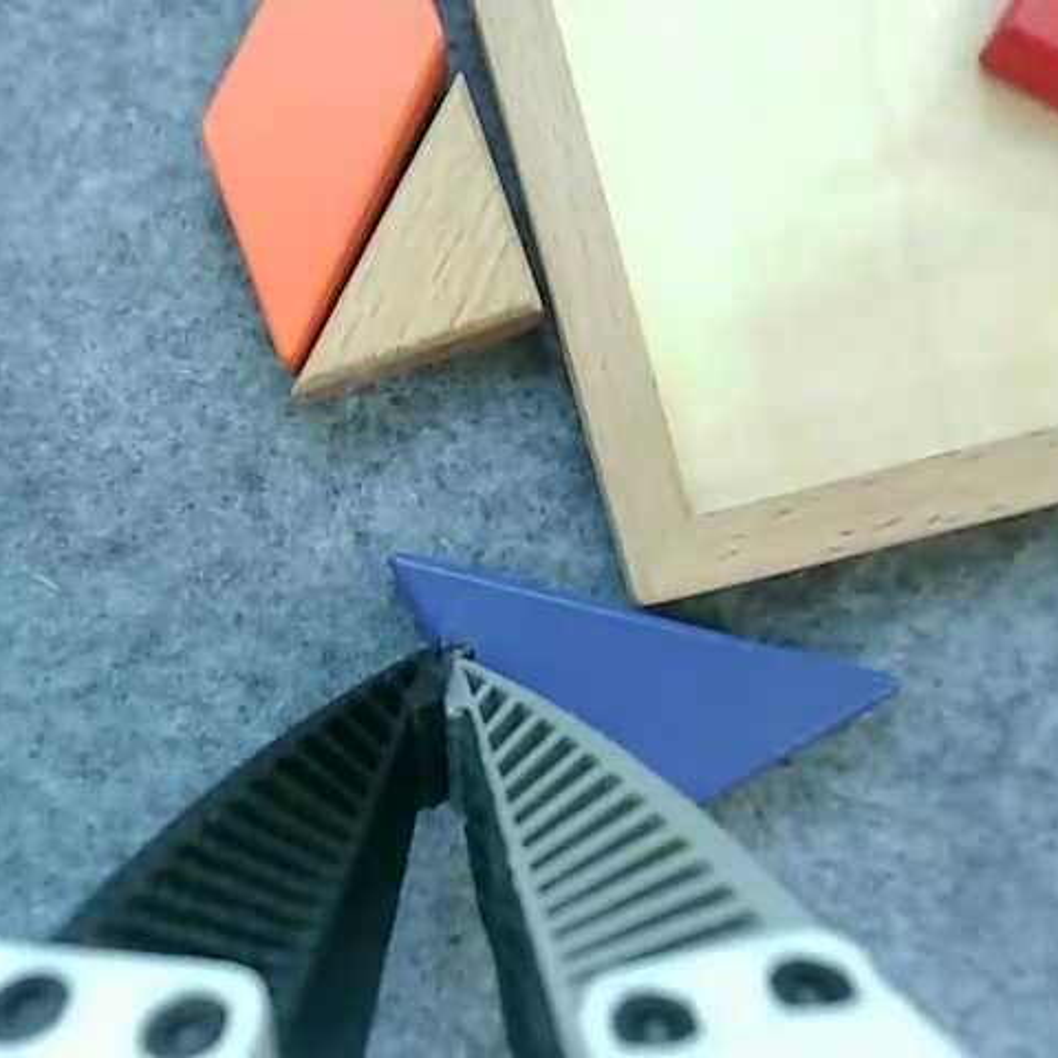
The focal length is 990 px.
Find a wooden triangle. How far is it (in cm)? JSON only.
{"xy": [428, 265], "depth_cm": 12.7}
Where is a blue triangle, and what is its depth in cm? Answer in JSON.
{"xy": [662, 686], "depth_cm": 12.1}
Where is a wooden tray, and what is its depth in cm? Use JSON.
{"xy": [607, 419], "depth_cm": 12.5}
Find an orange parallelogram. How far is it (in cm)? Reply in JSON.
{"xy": [320, 142], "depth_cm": 12.9}
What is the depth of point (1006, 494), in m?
0.12
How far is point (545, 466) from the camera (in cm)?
13.3
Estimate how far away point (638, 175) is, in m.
0.13
